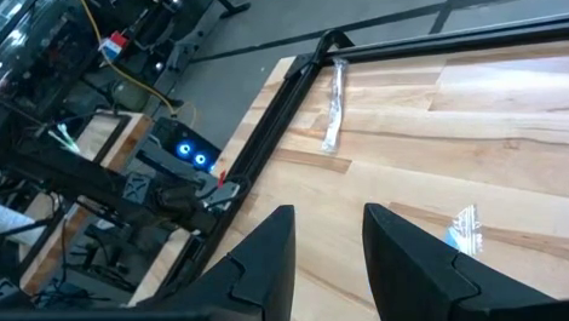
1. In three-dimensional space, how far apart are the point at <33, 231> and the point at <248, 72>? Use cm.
Estimated: 226.3 cm.
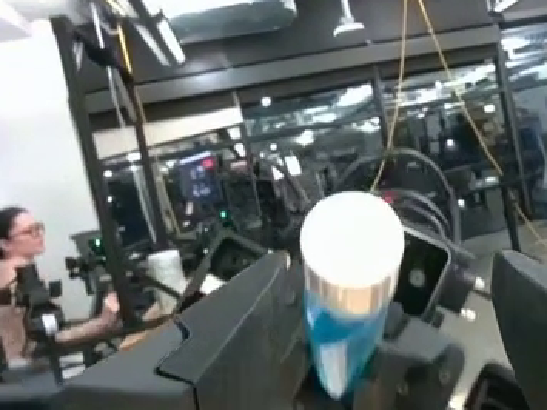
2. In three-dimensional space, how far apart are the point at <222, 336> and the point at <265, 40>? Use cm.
Estimated: 512.0 cm.
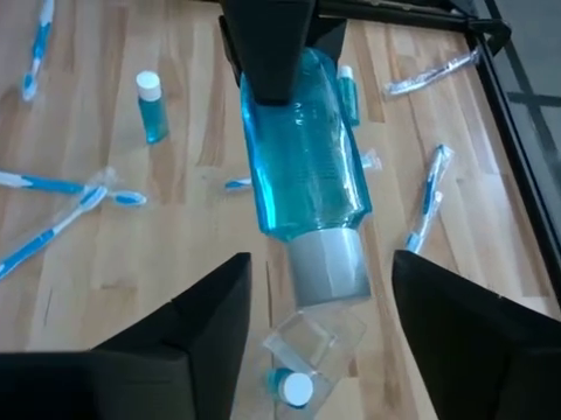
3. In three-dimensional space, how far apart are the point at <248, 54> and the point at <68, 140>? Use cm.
Estimated: 38.9 cm.
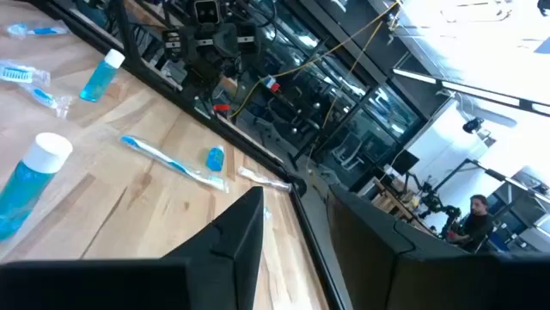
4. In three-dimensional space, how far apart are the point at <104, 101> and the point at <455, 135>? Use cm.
Estimated: 510.3 cm.
